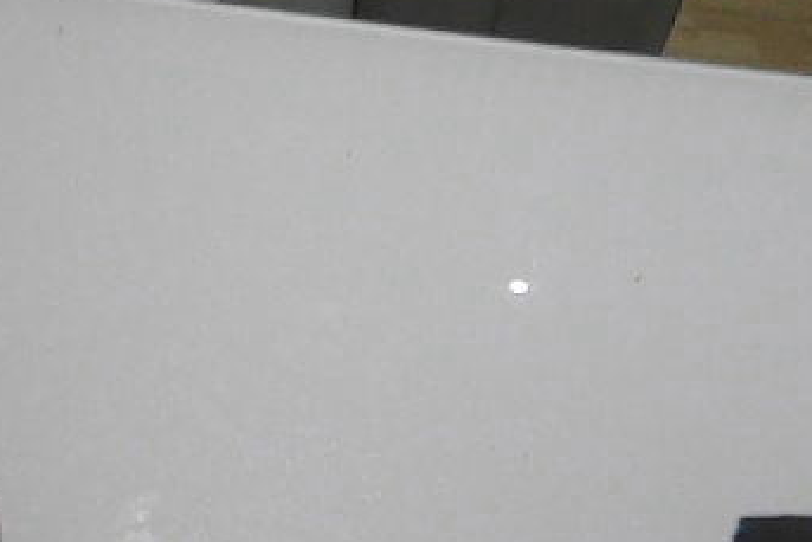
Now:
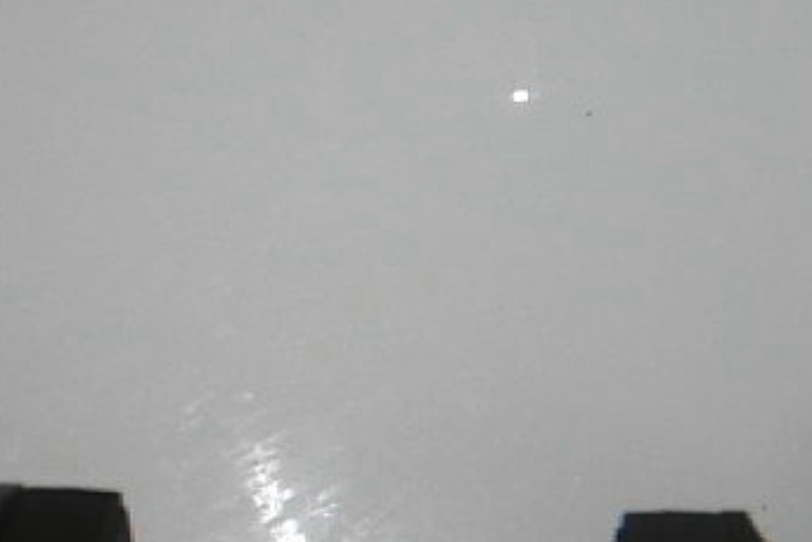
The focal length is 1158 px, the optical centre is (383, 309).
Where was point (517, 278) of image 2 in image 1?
[537, 428]
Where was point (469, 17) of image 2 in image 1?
[519, 162]
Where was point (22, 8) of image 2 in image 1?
[69, 70]
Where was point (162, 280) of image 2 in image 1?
[160, 362]
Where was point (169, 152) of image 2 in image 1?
[192, 235]
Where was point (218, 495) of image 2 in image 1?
out of view
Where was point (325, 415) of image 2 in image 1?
[311, 536]
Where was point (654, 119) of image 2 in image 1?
[696, 295]
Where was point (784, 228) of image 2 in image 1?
out of view
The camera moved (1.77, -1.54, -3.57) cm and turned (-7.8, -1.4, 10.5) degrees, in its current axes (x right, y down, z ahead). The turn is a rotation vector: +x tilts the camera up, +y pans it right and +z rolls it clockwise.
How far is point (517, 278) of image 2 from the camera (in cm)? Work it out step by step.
Same point in image 1: (537, 428)
Lens distortion: small
Corrected for the turn = (537, 428) rotated by (7.8, 1.4, -10.5) degrees = (570, 238)
Shift in x = 570 − 517 = 53 px
Pixels from centre = 570 − 383 = 187 px
Depth = (focal length × move right − pixels from centre × move ahead) / shift = (1158 × 1.77 − 187 × (-3.57)) / 53 = (2049.66 − (-667.59)) / 53 = 2717.25 / 53 = 51.3 cm
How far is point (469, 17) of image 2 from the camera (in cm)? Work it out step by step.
Same point in image 1: (519, 162)
Lens distortion: small
Corrected for the turn = (519, 162) rotated by (7.8, 1.4, -10.5) degrees = (507, -28)
Shift in y = -28 − 17 = -45 px
Pixels from centre = -28 − 309 = -337 px
Depth = (focal length × move down − pixels from centre × move ahead) / shift = (1158 × (-1.54) − (-337) × (-3.57)) / (-45) = (-1783.32 − 1203.09) / (-45) = -2986.41 / (-45) = 66.4 cm
